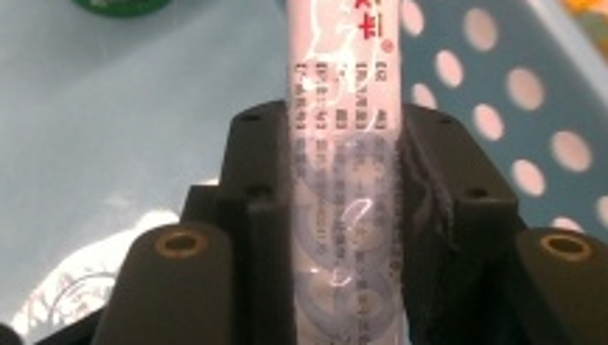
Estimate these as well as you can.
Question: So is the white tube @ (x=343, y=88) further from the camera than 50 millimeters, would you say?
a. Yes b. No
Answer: a

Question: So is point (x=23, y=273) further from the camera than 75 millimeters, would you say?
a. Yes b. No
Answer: a

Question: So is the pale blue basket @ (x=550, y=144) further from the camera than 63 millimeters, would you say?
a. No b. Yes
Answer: b

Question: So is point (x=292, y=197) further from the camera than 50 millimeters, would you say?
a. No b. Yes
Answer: b

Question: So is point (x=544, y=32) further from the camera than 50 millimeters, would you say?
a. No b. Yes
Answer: b

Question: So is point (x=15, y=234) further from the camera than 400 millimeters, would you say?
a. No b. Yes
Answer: a

